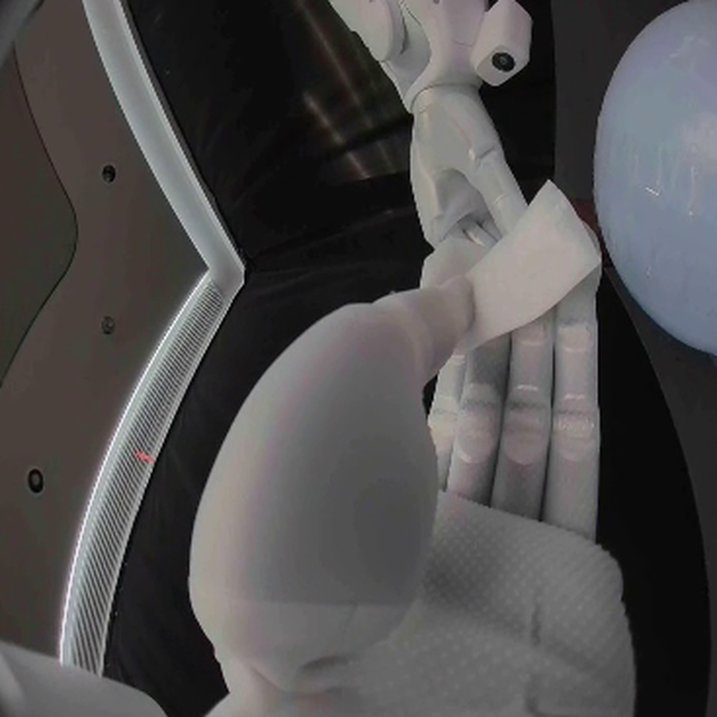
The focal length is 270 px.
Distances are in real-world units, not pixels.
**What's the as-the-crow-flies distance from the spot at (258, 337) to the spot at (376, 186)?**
~733 mm

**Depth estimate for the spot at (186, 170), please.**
Roughly 1146 mm from the viewpoint.

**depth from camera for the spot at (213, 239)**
Around 1330 mm.

